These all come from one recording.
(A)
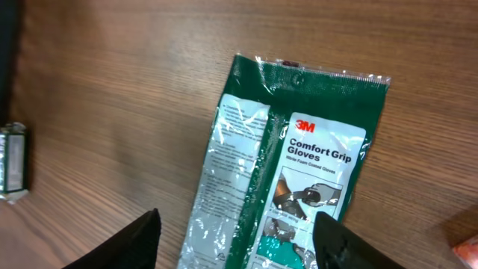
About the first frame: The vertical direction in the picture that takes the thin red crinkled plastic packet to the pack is up.
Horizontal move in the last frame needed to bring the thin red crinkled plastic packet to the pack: left.
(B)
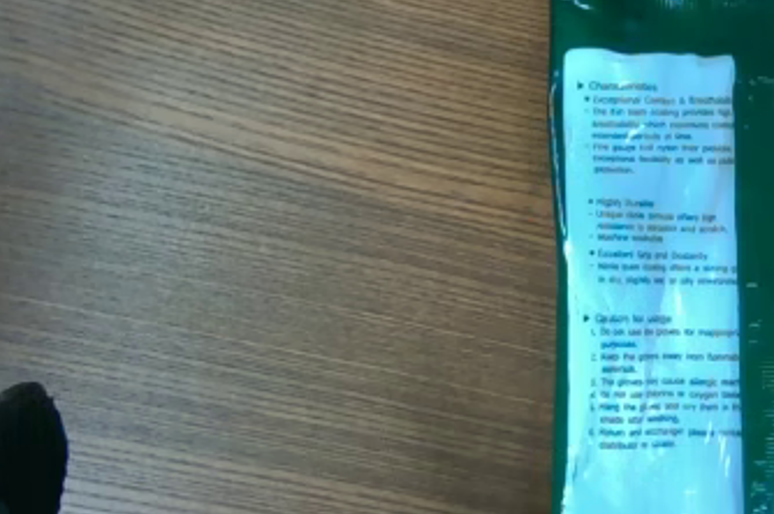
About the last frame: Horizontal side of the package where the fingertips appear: left
